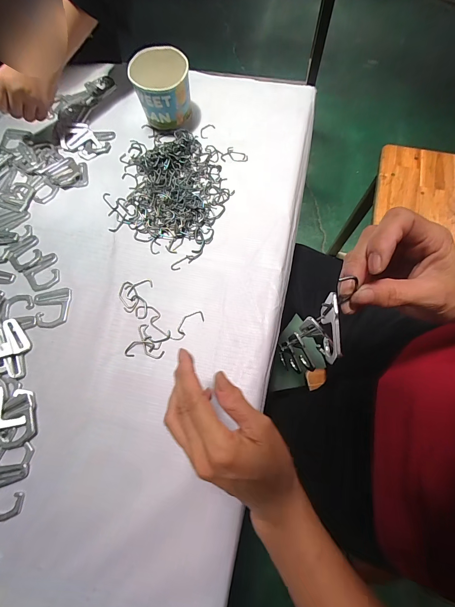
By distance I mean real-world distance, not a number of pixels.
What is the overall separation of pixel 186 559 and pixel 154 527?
0.136 feet

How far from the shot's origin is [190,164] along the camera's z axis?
17.75 inches

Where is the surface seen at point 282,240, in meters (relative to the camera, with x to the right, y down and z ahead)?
(0.078, -0.089, 0.406)

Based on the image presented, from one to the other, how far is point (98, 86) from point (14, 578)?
2.337 feet

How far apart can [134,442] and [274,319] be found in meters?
0.22

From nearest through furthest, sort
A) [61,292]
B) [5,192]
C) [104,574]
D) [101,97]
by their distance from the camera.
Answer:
[104,574] < [61,292] < [5,192] < [101,97]

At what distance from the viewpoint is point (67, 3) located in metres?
0.41

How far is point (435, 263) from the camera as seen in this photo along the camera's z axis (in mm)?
200

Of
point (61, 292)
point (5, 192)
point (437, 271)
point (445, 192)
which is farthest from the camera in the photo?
point (445, 192)

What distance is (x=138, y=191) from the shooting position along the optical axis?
17.33 inches

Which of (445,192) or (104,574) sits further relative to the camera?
(445,192)

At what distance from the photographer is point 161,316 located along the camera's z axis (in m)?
0.37

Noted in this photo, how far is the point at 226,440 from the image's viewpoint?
0.20 m

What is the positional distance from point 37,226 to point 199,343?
305mm

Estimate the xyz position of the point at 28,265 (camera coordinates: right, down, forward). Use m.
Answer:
(-0.280, -0.054, 0.404)

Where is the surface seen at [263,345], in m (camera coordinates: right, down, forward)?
(0.044, 0.052, 0.351)

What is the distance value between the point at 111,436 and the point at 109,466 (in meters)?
0.03

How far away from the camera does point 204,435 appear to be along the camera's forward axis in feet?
0.66

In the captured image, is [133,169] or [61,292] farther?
[133,169]

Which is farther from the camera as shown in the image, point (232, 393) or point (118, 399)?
point (118, 399)

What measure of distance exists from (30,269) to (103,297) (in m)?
0.12

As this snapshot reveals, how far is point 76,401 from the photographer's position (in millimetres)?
338

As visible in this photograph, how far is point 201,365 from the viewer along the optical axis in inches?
13.45
